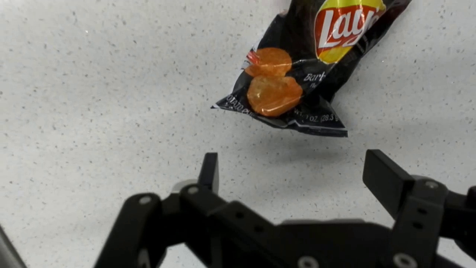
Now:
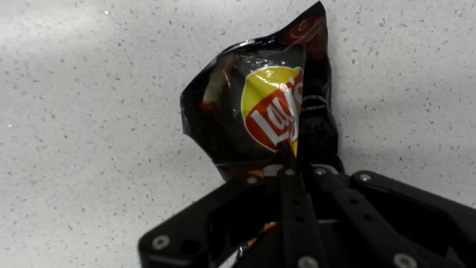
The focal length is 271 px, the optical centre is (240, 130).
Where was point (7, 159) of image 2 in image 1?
[84, 63]
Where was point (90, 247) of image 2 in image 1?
[154, 142]
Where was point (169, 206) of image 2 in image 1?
hidden
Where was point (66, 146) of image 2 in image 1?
[135, 51]
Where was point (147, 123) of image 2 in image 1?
[205, 29]
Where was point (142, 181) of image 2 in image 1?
[199, 82]
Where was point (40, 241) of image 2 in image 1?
[112, 137]
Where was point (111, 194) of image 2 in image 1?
[172, 95]
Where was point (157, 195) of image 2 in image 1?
[211, 96]
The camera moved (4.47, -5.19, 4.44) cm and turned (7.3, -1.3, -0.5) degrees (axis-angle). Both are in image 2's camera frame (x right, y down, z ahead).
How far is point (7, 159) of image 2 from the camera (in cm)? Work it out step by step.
In image 1: (84, 63)
Lens distortion: small
Corrected for the turn = (84, 63) rotated by (-7.3, 1.3, 0.5) degrees = (96, 98)
Parallax in x = 96 - 7 = 89 px
Pixels from centre = 96 - 240 = -144 px
Depth = (focal length * move right - pixels from centre * move ahead) / parallax = (271 * 4.47 - (-144) * 4.44) / 89 = (1211.37 - (-639.36)) / 89 = 1850.73 / 89 = 20.8 cm
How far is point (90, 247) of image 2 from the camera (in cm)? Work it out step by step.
In image 1: (154, 142)
Lens distortion: small
Corrected for the turn = (154, 142) rotated by (-7.3, 1.3, 0.5) degrees = (159, 176)
Parallax in y = 176 - 247 = -71 px
Pixels from centre = 176 - 130 = 46 px
Depth = (focal length * move down - pixels from centre * move ahead) / parallax = (271 * (-5.19) - 46 * 4.44) / (-71) = (-1406.49 - 204.24) / (-71) = -1610.73 / (-71) = 22.7 cm
